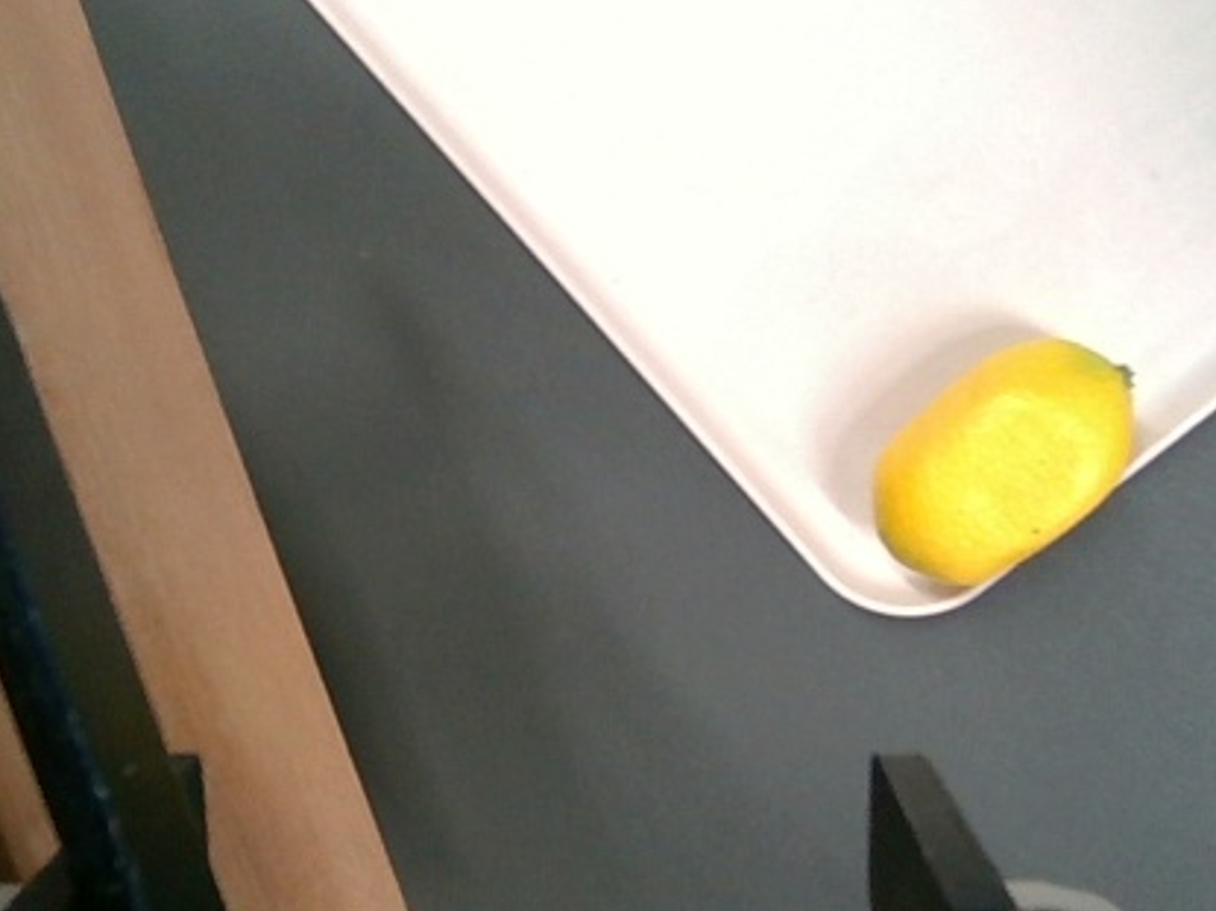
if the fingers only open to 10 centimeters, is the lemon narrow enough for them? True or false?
True.
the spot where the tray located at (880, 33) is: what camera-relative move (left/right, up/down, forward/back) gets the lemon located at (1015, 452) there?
2.8 centimeters left, 12.6 centimeters up and 3.5 centimeters forward.
